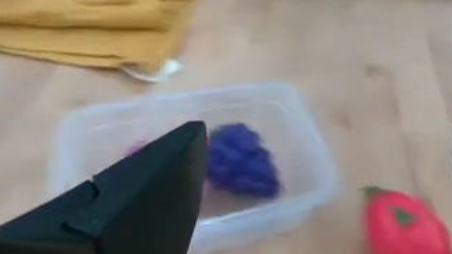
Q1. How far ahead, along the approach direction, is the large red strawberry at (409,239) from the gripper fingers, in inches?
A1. Still 5.1 in.

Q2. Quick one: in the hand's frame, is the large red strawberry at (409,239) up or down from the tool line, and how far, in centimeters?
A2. Shift 14.0 cm down.

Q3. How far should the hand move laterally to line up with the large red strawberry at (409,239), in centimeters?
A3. I'd say 6.1 cm right.

